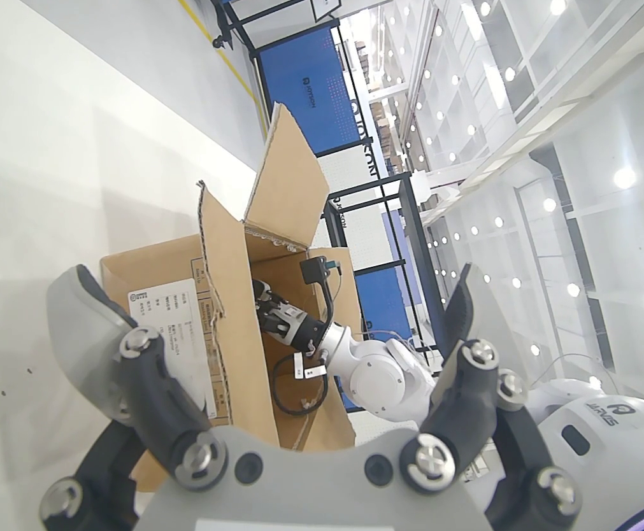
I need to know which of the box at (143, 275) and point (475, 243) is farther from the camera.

point (475, 243)

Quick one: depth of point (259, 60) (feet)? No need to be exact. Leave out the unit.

12

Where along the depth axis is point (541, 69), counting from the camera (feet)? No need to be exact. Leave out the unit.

13

